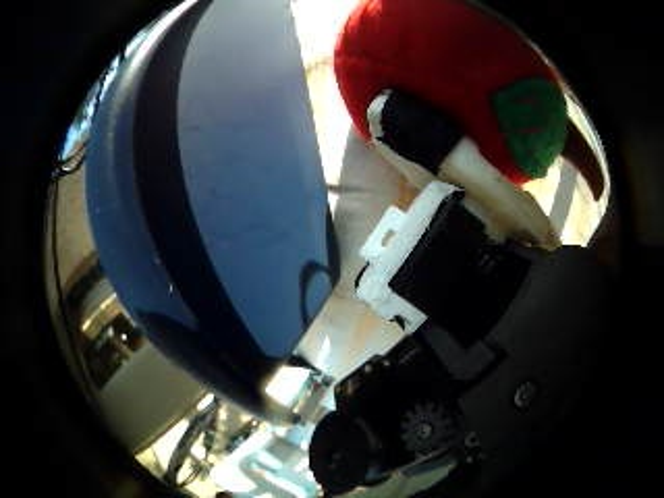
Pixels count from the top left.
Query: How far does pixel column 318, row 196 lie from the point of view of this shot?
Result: 0.073 meters.
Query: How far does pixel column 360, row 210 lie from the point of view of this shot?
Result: 0.089 meters.
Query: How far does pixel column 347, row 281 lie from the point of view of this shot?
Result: 0.117 meters.
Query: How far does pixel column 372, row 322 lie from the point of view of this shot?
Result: 0.125 meters.
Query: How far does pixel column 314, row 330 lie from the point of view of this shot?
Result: 0.180 meters.
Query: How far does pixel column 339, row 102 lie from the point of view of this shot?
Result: 0.066 meters.
